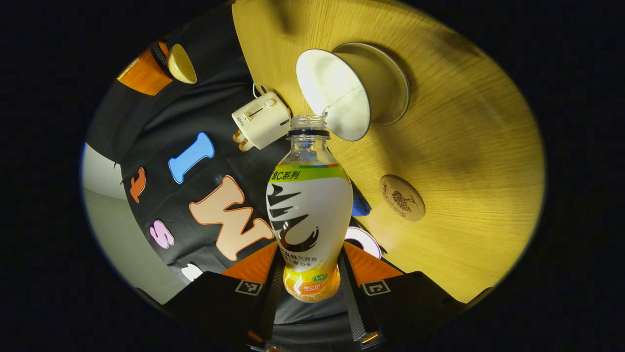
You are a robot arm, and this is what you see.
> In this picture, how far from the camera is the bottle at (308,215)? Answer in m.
0.081 m
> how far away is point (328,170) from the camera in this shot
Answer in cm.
8.7 cm
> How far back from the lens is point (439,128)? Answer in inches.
3.6 in
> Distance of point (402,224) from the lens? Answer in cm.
27.0 cm
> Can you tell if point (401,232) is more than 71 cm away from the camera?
nope
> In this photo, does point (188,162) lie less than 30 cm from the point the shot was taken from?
nope
